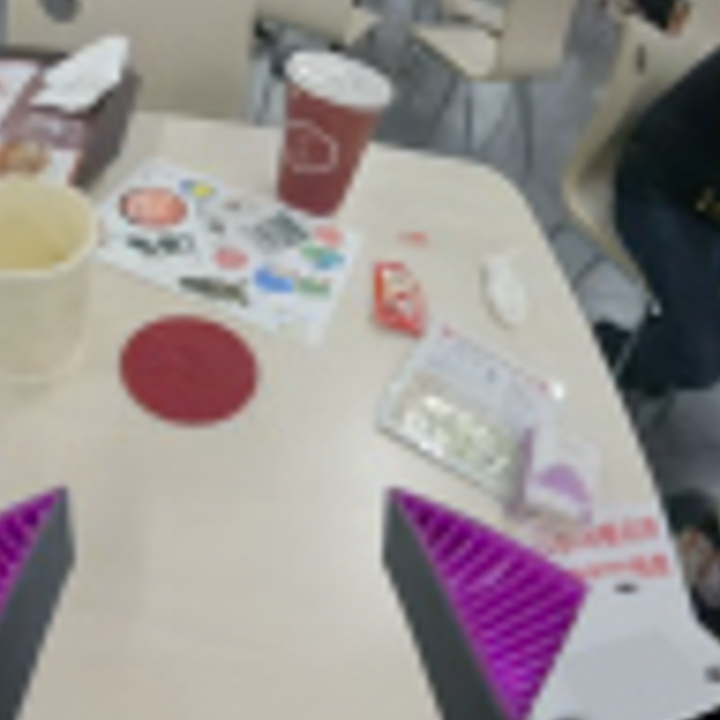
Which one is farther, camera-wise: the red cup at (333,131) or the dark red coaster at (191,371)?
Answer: The red cup
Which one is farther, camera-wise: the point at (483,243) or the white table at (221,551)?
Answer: The point at (483,243)
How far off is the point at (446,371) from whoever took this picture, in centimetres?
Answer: Approx. 47.6 centimetres
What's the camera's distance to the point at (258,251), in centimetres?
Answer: Approx. 50.8 centimetres
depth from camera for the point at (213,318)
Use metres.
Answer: Approx. 0.448 metres
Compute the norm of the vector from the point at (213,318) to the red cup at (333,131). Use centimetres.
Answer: Approx. 17.9 centimetres
